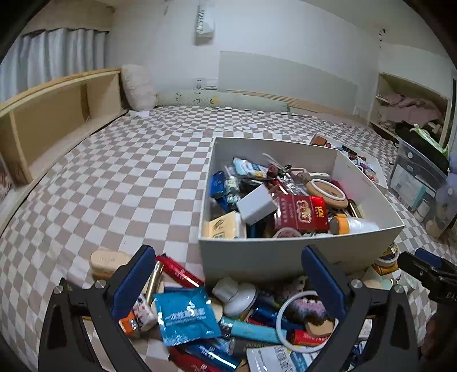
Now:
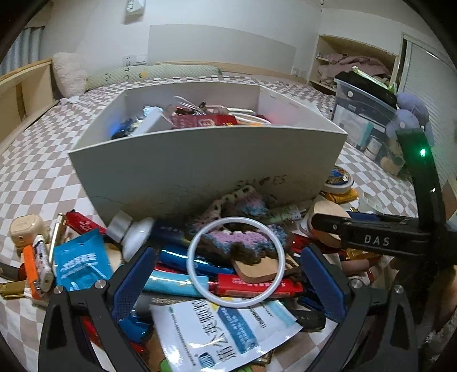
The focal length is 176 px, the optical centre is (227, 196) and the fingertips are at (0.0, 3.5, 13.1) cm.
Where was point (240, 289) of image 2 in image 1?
[307, 341]
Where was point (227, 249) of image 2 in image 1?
[305, 314]
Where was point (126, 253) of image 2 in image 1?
[230, 310]
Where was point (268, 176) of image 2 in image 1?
[341, 260]
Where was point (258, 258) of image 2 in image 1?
[322, 321]
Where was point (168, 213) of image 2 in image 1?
[262, 279]
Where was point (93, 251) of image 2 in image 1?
[201, 305]
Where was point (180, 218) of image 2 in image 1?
[272, 285]
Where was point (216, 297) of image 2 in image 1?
[290, 345]
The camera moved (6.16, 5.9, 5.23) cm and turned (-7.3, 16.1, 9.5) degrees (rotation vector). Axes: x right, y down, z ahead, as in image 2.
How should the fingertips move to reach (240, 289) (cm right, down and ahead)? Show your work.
Match in image 1: (307, 341)
Lens distortion: too large to triangulate
Estimated depth ≈ 12.2 cm
Right of the camera ≈ 1.1 cm
Down from the camera ≈ 7.2 cm
Offset = (right, down, depth) − fingertips = (1.1, 7.2, 12.2) − (0.0, 3.5, 13.1) = (1.1, 3.7, -0.9) cm
Between the fingers? no
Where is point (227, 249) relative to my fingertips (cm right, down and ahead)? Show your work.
Match in image 1: (305, 314)
Lens distortion: too large to triangulate
Estimated depth ≈ 13.9 cm
Right of the camera ≈ 0.1 cm
Down from the camera ≈ 4.3 cm
Offset = (right, down, depth) − fingertips = (0.1, 4.3, 13.9) − (0.0, 3.5, 13.1) = (0.1, 0.8, 0.8) cm
Between the fingers? maybe
